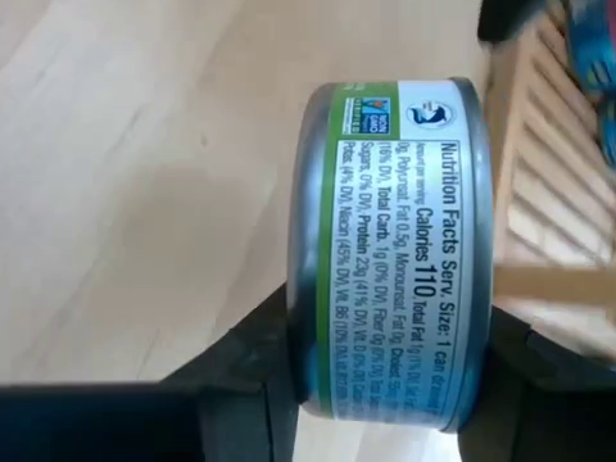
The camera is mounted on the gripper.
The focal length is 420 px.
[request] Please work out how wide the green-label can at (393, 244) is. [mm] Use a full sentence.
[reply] For the green-label can at (393, 244), the width is 38 mm.
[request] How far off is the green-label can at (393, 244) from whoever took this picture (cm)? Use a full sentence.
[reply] The green-label can at (393, 244) lies at roughly 7.7 cm from the camera.
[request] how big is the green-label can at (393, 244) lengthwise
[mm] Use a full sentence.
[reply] The actual length of the green-label can at (393, 244) is close to 74 mm.
